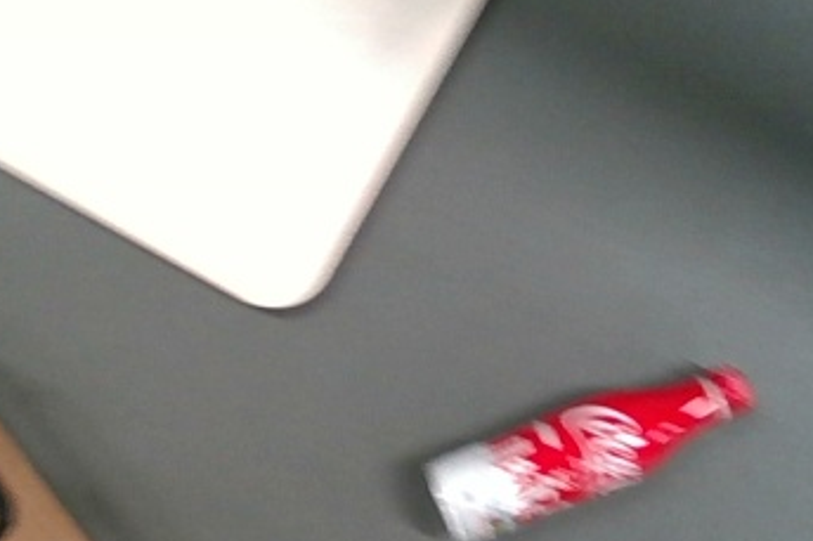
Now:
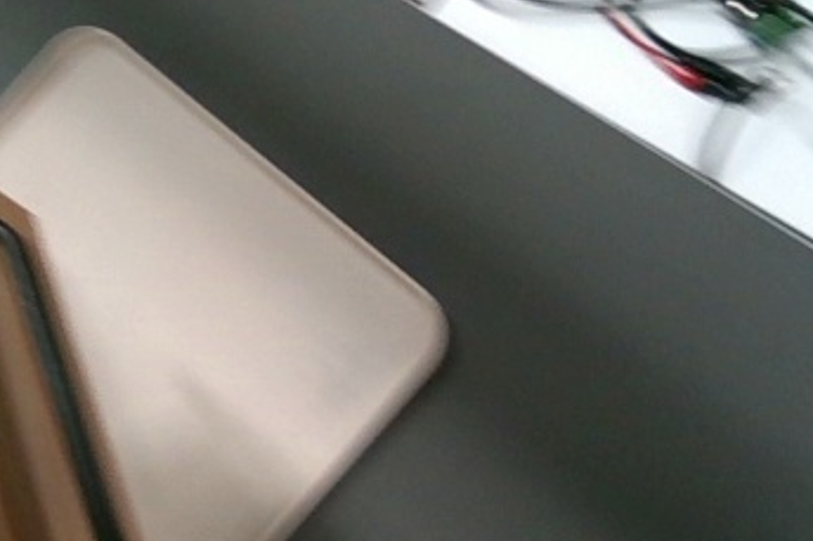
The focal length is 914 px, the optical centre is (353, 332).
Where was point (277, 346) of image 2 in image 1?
out of view
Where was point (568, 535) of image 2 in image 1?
[650, 124]
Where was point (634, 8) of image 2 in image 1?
out of view
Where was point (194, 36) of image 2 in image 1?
out of view
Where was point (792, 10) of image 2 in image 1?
out of view
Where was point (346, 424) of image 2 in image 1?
[412, 64]
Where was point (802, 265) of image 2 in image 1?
out of view
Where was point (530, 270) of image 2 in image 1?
out of view
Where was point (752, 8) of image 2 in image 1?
out of view
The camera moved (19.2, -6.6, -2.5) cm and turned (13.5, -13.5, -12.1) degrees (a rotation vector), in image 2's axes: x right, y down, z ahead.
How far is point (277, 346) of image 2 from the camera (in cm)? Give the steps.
Match in image 1: out of view, so can't triangulate
Depth ≈ 60.0 cm
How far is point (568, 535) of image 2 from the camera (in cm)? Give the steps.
Match in image 1: (650, 124)
Lens distortion: small
Corrected for the turn = (650, 124) rotated by (-13.5, 13.5, 12.1) degrees = (923, 428)
Parallax in x = 923 − 568 = 355 px
Pixels from centre = 923 − 353 = 570 px
Depth = (focal length × move right − pixels from centre × move ahead) ÷ parallax = (914 × 19.2 − 570 × (-2.5)) ÷ 355 = (17548.8 − (-1425)) ÷ 355 = 18973.8 ÷ 355 = 53.4 cm
